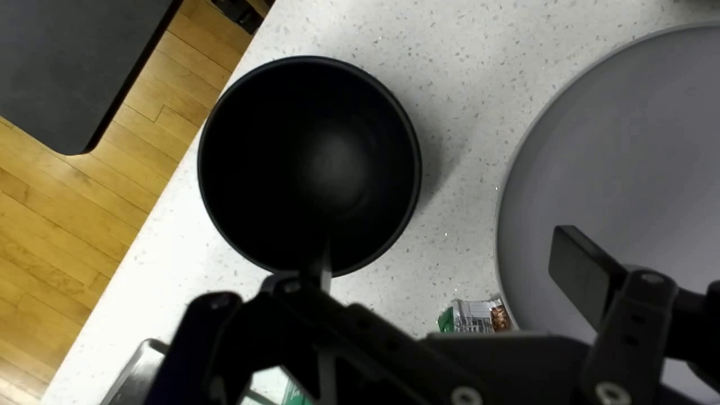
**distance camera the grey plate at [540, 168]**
27.8 centimetres

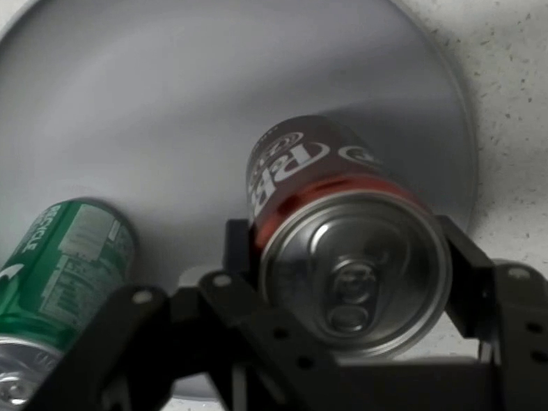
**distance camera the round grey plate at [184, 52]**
23.8 centimetres

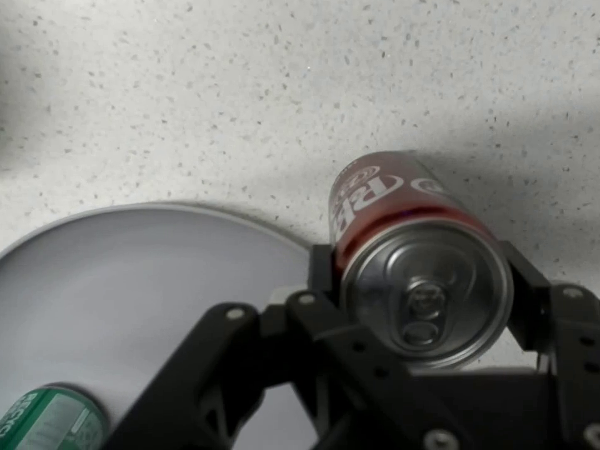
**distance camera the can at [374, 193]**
16.3 centimetres

